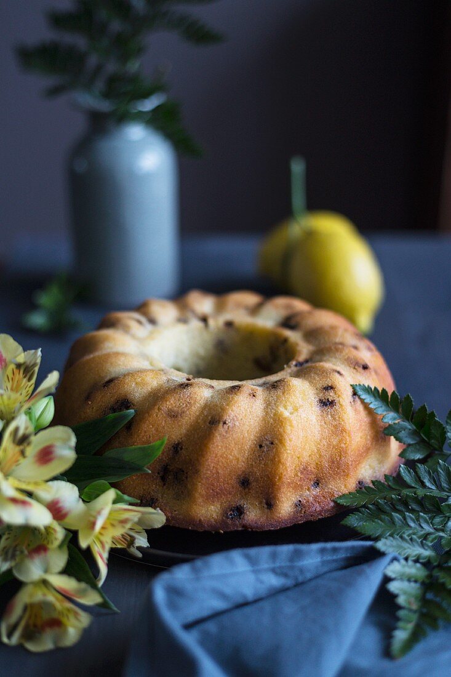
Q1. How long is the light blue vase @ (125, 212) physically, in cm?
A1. My estimate is 15.7 centimetres.

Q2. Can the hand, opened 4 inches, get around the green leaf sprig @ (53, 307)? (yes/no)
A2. Yes.

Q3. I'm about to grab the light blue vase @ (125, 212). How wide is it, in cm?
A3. Around 9.1 centimetres, I'd say.

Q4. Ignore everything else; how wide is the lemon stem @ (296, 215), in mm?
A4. Around 10 millimetres, I'd say.

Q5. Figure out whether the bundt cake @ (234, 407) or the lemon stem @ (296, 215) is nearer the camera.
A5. Closer: the bundt cake

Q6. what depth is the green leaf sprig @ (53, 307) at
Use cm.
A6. Approximately 94.6 centimetres.

